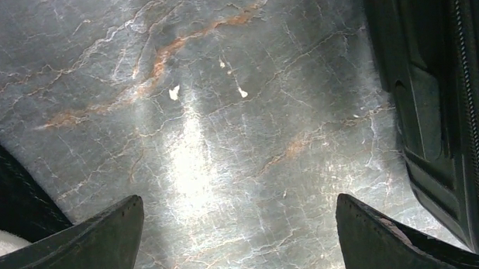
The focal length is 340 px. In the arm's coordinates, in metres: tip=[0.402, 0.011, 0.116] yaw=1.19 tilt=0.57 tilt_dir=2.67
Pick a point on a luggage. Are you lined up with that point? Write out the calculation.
Luggage: at (468, 26)
Where the gripper would land: (230, 139)
Error right in the image: about 0.082 m
Error up in the image: about 0.072 m
Image right, in the arm's axes = (cos(yaw), sin(yaw)) = (cos(1.19), sin(1.19)) = (0.372, 0.928)
Image up, in the arm's axes = (-sin(yaw), cos(yaw)) = (-0.928, 0.372)
Move = error right * image right + error up * image up = 0.082 * (0.372, 0.928) + 0.072 * (-0.928, 0.372) = (-0.036, 0.103) m
New position = tip + move = (0.402, 0.011) + (-0.036, 0.103) = (0.366, 0.114) m
Distance to move = sqrt((-0.036)^2 + 0.103^2) = 0.109 m
Lined up (within 0.02 m)? 0.109 >= 0.02, so no
